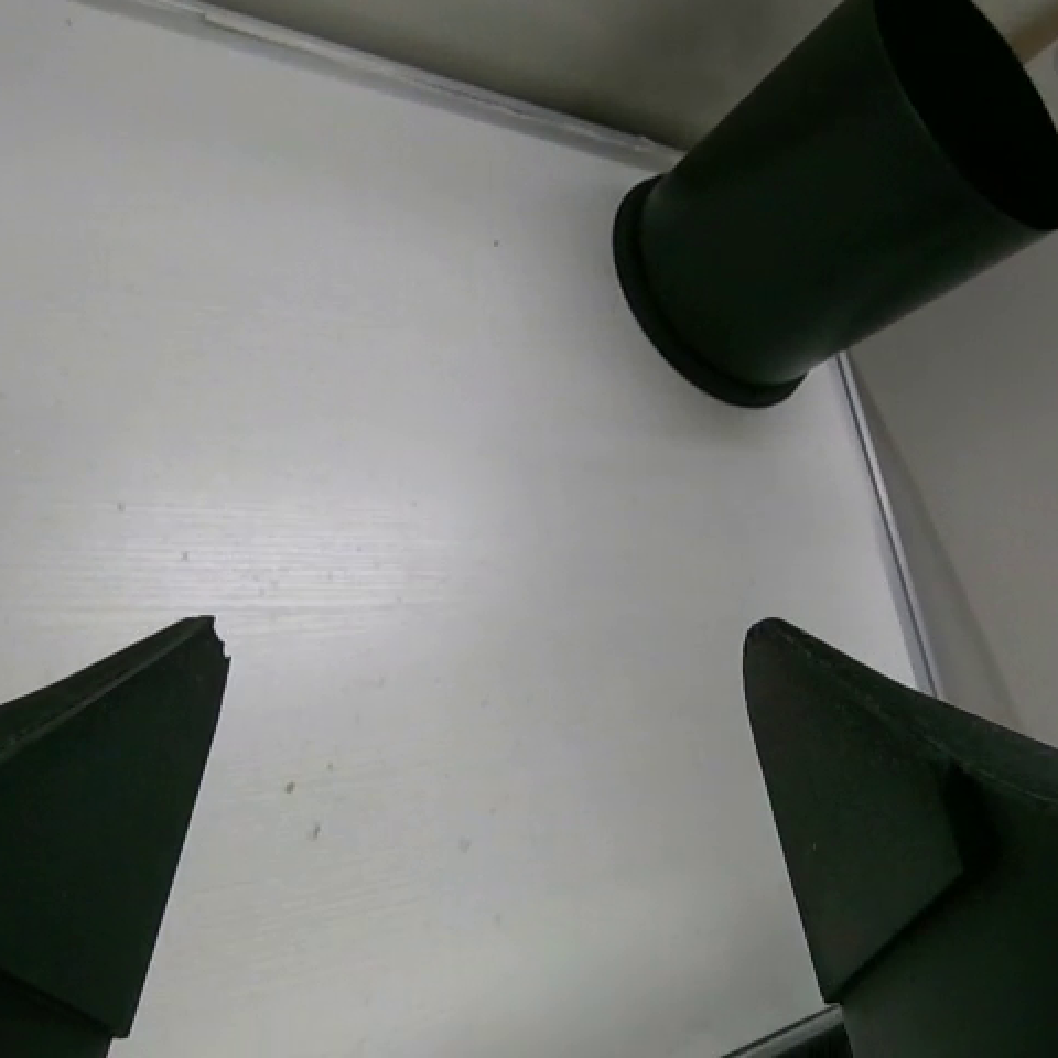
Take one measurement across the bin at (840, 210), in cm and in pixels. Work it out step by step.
Physical size ≈ 19.4 cm
Edges: (762, 82), (904, 313)
Apparent size = √((904 - 762)² + (313 - 82)²) = 271 px
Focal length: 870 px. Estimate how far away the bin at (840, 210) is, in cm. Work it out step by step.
Distance = focal length · physical size / apparent size = 870 · 19.4 / 271 = 62.3 cm
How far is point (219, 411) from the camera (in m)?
0.497
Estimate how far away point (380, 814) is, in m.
0.476
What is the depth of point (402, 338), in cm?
58.0
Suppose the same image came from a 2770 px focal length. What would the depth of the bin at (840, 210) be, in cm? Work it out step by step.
Distance = focal length · physical size / apparent size = 2770 · 19.4 / 271 = 198.3 cm
